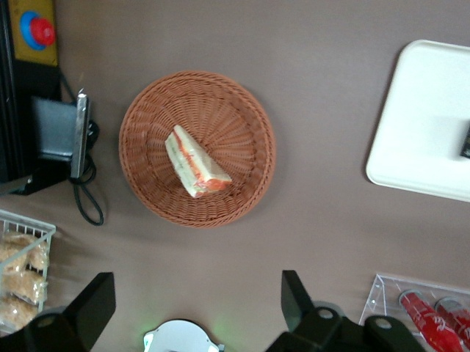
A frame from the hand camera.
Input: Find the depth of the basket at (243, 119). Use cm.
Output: 54.3 centimetres.
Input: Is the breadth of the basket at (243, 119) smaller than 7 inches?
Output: Nope.
